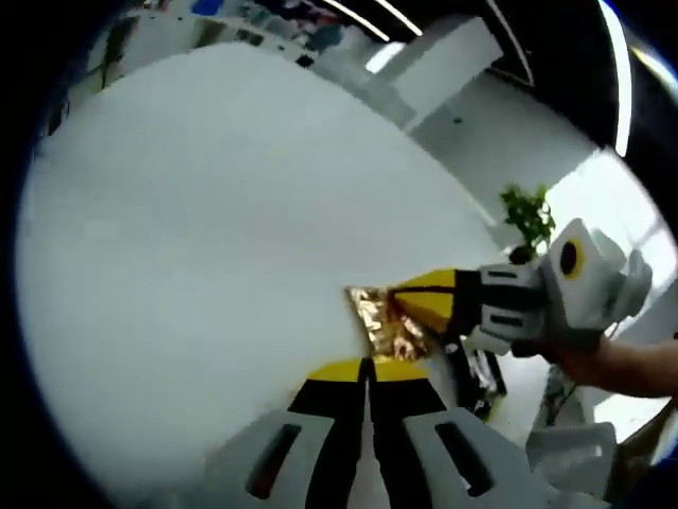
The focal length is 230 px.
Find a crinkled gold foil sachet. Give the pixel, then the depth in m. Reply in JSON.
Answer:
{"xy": [387, 322], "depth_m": 0.155}

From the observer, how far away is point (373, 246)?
20.5cm

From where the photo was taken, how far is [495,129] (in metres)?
2.139

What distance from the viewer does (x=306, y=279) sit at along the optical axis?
5.36 inches

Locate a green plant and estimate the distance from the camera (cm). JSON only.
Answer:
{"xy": [528, 216], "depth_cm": 81.5}

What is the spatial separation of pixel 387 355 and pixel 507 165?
2831 millimetres

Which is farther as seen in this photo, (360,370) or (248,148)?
(248,148)

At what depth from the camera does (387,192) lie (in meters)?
0.305

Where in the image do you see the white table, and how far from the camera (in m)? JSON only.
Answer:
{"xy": [212, 212], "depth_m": 0.113}

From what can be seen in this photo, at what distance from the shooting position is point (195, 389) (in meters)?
0.063

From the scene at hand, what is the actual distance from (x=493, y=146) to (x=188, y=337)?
3078mm

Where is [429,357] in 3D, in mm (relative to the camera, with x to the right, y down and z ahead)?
(55, 77, 163)

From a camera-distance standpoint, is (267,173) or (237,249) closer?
(237,249)

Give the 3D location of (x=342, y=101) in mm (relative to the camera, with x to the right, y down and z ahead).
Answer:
(-55, -473, 543)

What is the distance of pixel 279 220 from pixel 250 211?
2.2 cm

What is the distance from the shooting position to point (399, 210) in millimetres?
298

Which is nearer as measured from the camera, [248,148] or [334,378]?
[334,378]

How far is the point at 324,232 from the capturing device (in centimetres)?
17.2

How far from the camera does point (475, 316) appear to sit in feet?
0.461

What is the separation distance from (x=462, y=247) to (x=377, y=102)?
986 mm
